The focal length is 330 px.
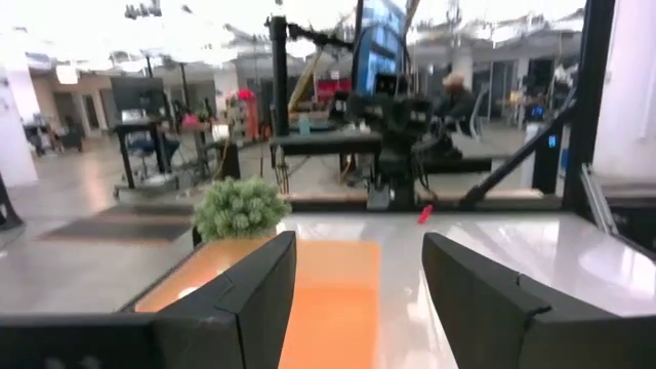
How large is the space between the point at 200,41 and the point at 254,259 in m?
5.042

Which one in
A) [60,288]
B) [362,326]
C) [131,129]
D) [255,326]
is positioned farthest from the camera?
[131,129]

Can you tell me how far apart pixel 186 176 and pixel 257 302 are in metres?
4.499

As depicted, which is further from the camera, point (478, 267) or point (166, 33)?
point (166, 33)

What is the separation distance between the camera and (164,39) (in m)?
4.402

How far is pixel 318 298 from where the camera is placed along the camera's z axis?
0.420 meters

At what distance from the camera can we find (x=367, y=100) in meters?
0.599

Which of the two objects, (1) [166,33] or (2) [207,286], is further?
(1) [166,33]

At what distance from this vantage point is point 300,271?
1.520 feet

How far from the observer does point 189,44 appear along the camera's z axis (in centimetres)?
440.7

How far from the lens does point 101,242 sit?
2665 millimetres

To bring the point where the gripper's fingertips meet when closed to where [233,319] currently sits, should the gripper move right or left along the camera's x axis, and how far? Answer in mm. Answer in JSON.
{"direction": "left", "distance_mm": 27}

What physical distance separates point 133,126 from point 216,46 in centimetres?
152.7

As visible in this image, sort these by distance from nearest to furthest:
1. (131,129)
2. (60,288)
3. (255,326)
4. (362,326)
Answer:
(255,326) < (362,326) < (60,288) < (131,129)

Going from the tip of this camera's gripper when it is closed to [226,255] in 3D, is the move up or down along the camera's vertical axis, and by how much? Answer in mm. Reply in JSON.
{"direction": "down", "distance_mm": 79}

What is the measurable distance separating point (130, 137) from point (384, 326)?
4323 millimetres

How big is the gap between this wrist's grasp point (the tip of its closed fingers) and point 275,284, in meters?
0.038

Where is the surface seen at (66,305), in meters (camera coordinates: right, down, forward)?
(-1.497, 0.666, 1.857)

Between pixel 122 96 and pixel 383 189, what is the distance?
3977mm

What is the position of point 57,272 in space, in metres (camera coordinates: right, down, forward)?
(-1.855, 0.571, 2.232)

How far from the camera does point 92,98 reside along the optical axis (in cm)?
478.2

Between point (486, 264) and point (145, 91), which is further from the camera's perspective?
point (145, 91)

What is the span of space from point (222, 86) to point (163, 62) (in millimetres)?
845

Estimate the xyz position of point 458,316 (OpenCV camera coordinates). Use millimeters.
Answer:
(32, 32, 83)

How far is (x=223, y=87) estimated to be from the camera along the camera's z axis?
4.612 metres

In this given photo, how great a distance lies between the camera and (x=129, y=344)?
0.036 m

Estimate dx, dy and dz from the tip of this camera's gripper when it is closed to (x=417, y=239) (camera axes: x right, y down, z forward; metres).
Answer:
(0.149, 0.075, 0.501)
